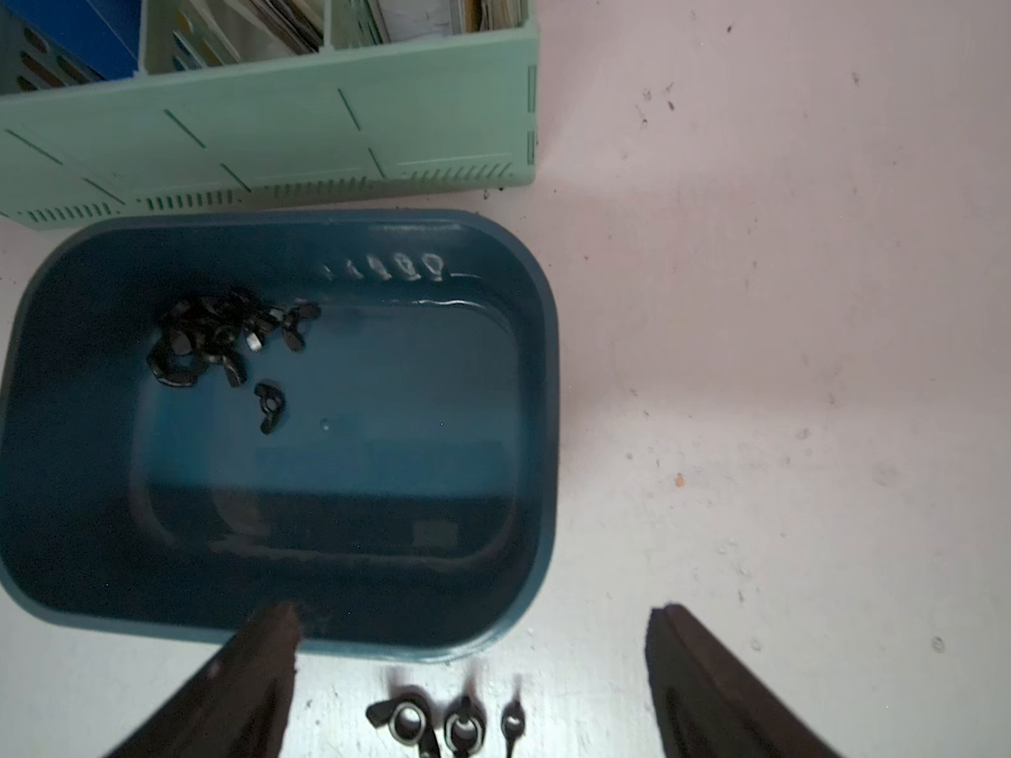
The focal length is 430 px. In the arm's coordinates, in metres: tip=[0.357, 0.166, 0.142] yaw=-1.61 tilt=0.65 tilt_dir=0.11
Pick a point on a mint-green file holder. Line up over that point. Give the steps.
Mint-green file holder: pixel (219, 153)
Spot straight below the gripper: (509, 540)
Offset right in the image ≈ -0.148 m
Offset up in the image ≈ 0.181 m
Image right, in the arm's axes = (cos(yaw), sin(yaw)) = (cos(-1.61), sin(-1.61)) = (-0.039, -0.999)
Image up, in the arm's axes = (-sin(yaw), cos(yaw)) = (0.999, -0.039)
Move = offset right × image right + offset up × image up = -0.148 × (-0.039, -0.999) + 0.181 × (0.999, -0.039) = (0.187, 0.141) m
New position = tip + move = (0.357, 0.166) + (0.187, 0.141) = (0.544, 0.307) m
Distance to move = √(0.187² + 0.141²) = 0.234 m
Lined up before the move (within 0.02 m)? 0.234 ≥ 0.02, so no
